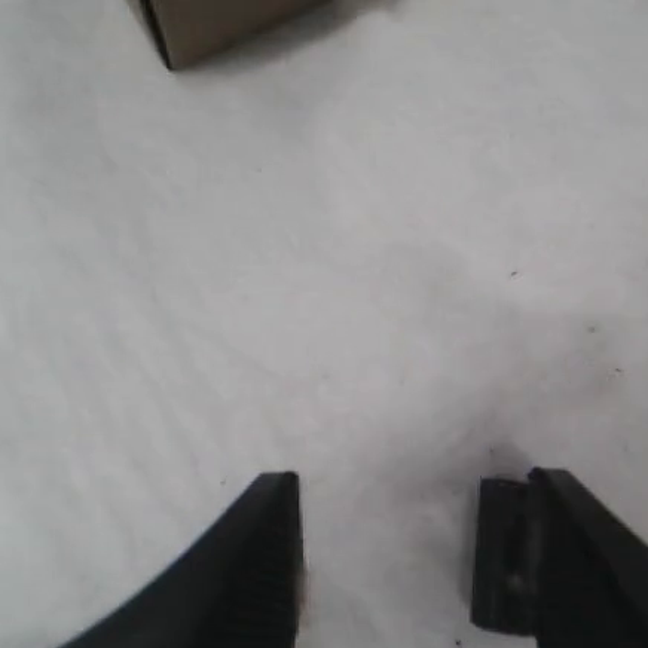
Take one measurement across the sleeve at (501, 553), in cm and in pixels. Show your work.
True size: about 3.5 cm
Edge pixels: (501, 479), (501, 632)
Size in the image = 632 - 479 = 153 px
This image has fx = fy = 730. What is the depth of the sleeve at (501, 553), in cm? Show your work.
Distance from the camera = focal length * true size / size in the image = 730 * 3.5 / 153 = 16.7 cm
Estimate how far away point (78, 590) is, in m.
0.178
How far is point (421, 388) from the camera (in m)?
0.199
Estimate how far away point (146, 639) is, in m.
0.071
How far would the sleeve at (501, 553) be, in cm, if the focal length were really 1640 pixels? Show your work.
Distance from the camera = focal length * true size / size in the image = 1640 * 3.5 / 153 = 37.5 cm
